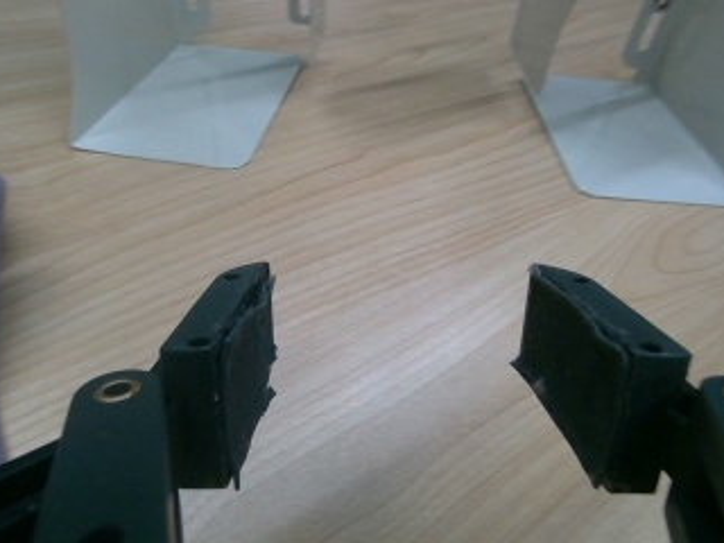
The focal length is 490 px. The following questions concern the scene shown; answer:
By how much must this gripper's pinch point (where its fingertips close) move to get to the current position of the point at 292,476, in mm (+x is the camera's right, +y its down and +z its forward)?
(-25, 47, 16)

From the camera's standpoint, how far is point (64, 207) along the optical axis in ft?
0.654

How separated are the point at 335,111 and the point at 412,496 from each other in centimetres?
21.1

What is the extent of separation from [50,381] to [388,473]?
0.336ft

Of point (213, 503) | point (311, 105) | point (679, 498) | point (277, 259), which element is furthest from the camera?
point (311, 105)

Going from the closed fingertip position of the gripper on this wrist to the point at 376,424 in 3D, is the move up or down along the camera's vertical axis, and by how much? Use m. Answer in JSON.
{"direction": "down", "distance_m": 0.037}

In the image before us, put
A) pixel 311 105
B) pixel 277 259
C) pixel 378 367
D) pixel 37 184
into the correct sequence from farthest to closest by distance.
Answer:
pixel 311 105, pixel 37 184, pixel 277 259, pixel 378 367

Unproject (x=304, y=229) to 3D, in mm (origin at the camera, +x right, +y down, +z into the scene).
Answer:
(-24, -17, 201)

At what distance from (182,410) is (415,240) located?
5.73 inches

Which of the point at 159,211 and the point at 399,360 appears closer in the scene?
the point at 399,360

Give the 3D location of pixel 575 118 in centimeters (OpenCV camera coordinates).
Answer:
(12.6, -9.0, 29.1)

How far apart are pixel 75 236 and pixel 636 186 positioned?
10.01 inches

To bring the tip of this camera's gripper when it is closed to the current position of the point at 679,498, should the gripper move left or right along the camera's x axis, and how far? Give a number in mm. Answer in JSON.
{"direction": "right", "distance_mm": 34}

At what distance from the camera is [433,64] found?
335 mm

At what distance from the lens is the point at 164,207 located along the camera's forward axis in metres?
0.204

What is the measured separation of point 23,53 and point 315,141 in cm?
20.7

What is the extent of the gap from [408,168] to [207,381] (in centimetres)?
19.0

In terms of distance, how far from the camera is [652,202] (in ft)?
0.771

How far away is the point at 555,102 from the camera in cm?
30.4

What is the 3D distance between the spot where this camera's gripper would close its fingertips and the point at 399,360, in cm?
5.0

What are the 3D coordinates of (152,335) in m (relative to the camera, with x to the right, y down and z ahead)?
(-0.068, 0.021, 0.157)

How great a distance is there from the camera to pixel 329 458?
0.134 metres

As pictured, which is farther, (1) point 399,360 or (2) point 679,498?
(1) point 399,360

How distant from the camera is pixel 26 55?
0.980 feet

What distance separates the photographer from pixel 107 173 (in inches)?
8.57

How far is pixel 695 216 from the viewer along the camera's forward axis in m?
0.230
